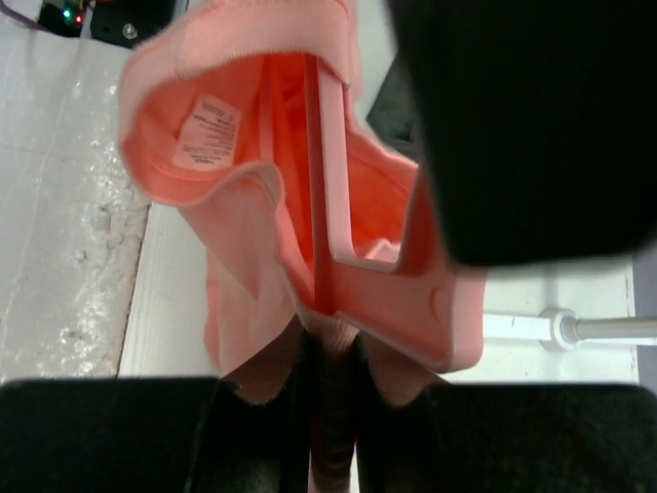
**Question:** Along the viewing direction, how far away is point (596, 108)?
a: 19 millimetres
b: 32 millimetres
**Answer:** b

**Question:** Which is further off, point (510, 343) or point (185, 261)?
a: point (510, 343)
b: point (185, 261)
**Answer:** a

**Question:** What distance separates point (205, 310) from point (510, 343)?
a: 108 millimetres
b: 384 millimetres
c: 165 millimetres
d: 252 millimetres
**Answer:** b

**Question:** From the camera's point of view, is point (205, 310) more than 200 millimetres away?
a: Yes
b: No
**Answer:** a

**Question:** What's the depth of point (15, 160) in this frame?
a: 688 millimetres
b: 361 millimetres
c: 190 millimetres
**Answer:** b

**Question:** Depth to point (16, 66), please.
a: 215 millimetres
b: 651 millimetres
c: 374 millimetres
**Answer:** c

